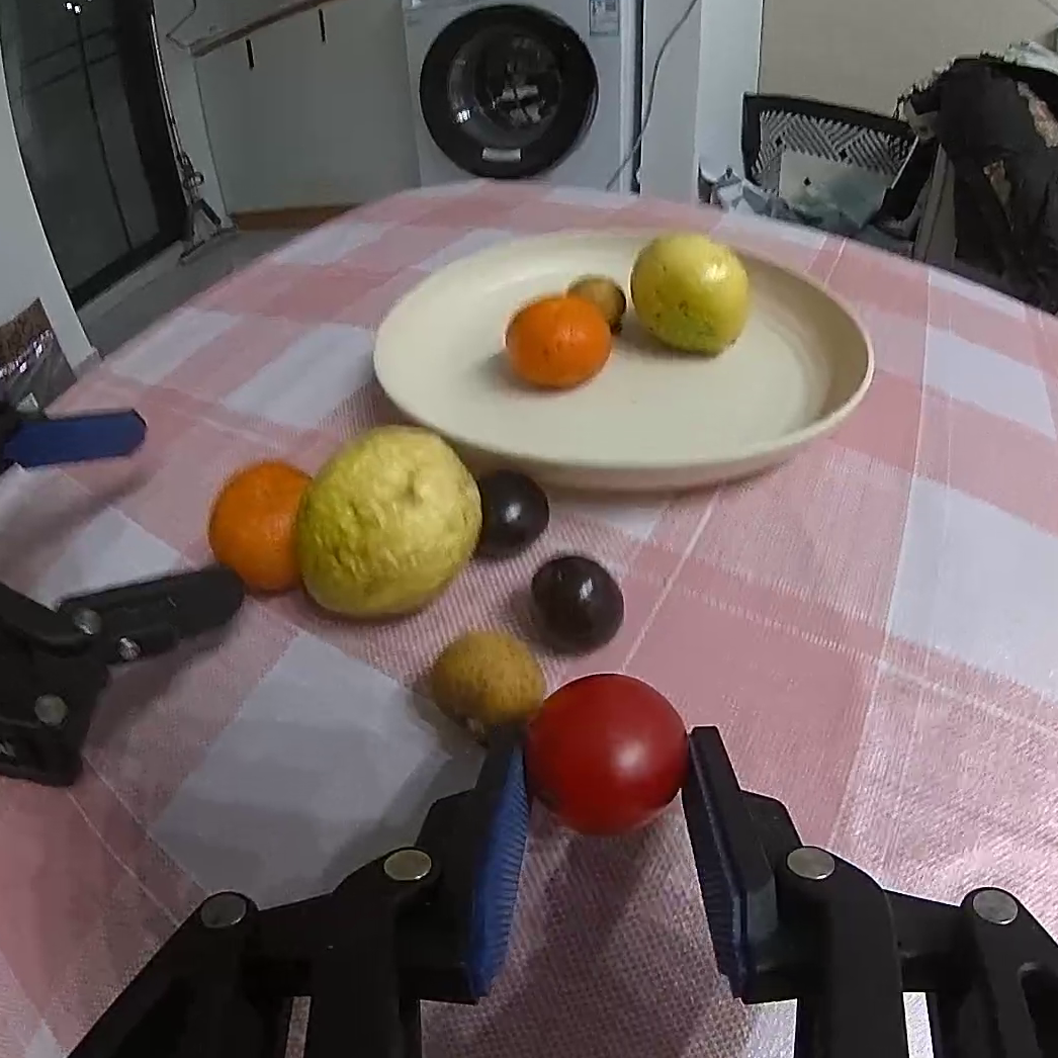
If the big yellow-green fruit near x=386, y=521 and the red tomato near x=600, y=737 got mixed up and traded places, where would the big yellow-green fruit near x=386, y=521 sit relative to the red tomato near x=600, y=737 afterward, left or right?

Right.

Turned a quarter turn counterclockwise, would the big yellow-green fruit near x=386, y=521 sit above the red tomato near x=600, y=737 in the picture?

No.

